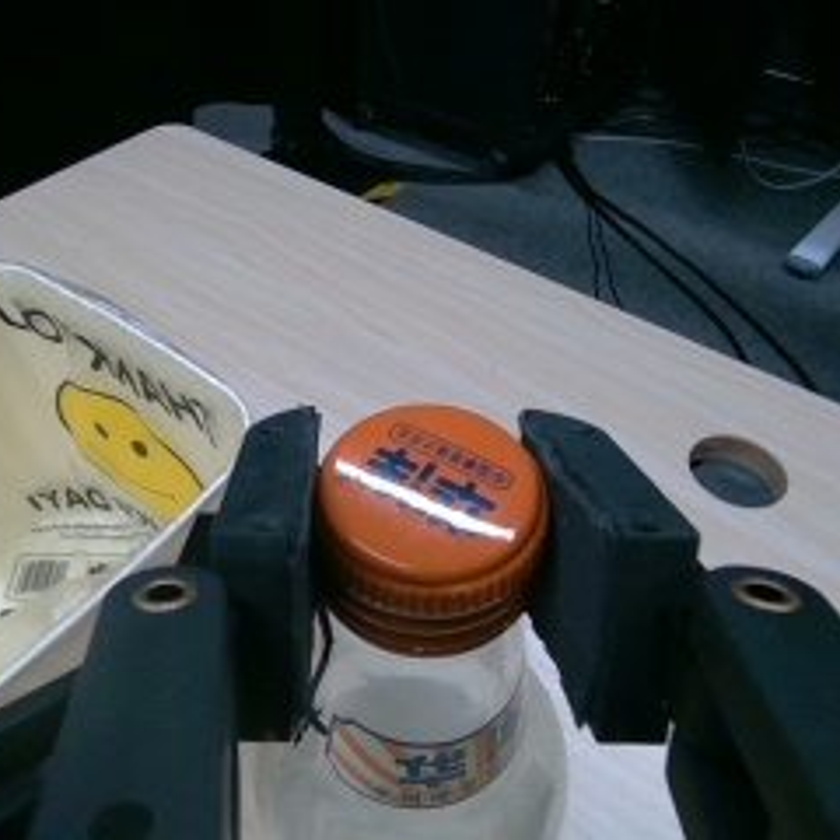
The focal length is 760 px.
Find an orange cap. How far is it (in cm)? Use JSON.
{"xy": [432, 509], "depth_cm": 8.6}
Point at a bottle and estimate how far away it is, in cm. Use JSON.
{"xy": [421, 761], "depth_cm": 9.5}
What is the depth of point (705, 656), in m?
0.067
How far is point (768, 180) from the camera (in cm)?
178.1
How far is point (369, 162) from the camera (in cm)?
176.9
